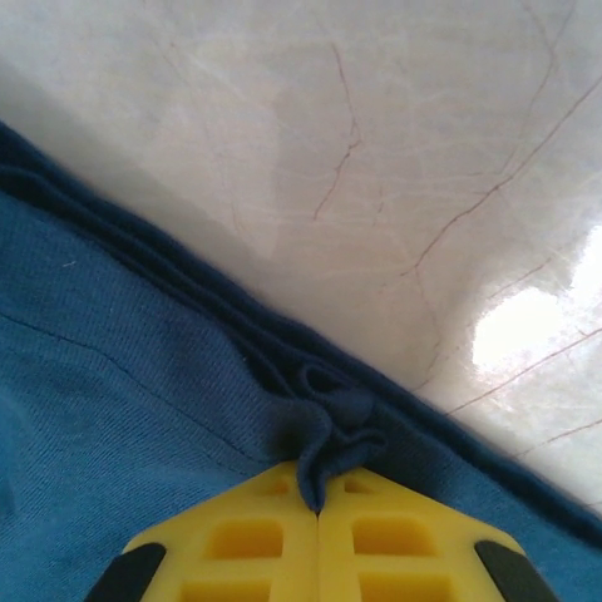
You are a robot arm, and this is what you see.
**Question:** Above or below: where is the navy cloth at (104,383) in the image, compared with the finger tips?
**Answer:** In the image, the navy cloth at (104,383) is above the finger tips.

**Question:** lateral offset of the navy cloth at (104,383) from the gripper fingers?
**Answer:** 1.4 inches left, approximately.

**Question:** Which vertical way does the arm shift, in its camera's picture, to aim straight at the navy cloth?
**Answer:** Should be up.

